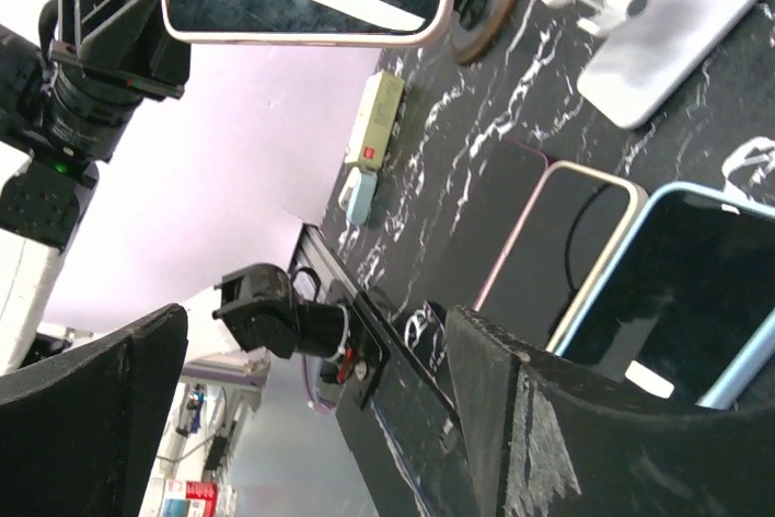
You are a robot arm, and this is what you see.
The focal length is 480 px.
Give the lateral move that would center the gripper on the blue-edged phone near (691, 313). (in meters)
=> Right by 0.159 m.
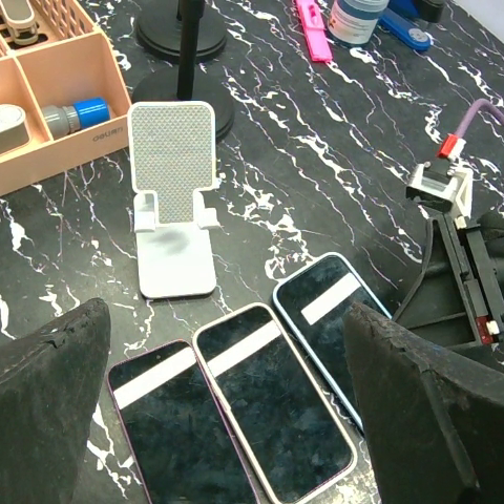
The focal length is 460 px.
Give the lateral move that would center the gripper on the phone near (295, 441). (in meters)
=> Right by 0.050 m.
